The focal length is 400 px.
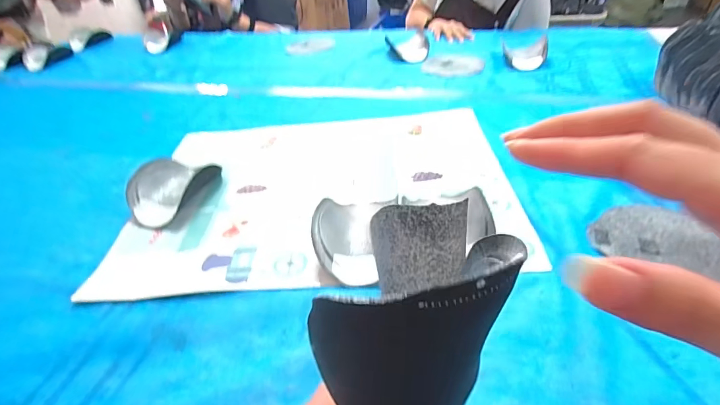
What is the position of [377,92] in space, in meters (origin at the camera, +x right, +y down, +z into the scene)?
(0.038, -0.239, 0.853)

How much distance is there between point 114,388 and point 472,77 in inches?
32.10

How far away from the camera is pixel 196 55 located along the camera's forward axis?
1.189m

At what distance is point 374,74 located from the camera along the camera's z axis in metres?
0.934

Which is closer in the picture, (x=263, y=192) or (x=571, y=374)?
(x=571, y=374)

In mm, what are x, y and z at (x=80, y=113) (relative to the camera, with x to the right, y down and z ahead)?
(-652, -208, 940)

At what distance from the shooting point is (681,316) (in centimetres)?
10.6

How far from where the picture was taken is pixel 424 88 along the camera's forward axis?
0.843 m

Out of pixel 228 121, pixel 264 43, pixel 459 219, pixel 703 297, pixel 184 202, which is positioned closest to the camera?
pixel 703 297

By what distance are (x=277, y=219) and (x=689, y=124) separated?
458 mm

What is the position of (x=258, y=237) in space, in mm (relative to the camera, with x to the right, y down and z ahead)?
(-128, 44, 505)

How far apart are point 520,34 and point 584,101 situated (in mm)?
381

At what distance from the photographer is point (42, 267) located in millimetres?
526

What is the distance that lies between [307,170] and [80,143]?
51.1cm

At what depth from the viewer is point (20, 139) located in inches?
33.04

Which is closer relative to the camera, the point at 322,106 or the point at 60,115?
the point at 322,106

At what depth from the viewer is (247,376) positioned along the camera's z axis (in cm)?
36.6

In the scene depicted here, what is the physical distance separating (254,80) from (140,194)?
54.0 centimetres

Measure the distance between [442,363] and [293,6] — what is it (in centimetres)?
151.5

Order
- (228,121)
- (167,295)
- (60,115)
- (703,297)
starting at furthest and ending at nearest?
(60,115), (228,121), (167,295), (703,297)

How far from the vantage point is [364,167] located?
0.617m

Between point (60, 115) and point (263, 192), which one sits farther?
point (60, 115)

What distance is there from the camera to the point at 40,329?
445 mm
